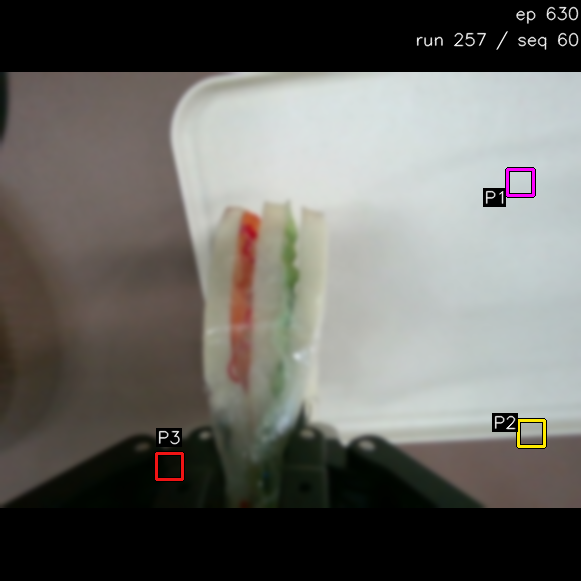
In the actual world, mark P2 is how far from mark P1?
19.5 cm.
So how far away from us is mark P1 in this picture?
21.9 cm.
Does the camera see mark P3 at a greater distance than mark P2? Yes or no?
No.
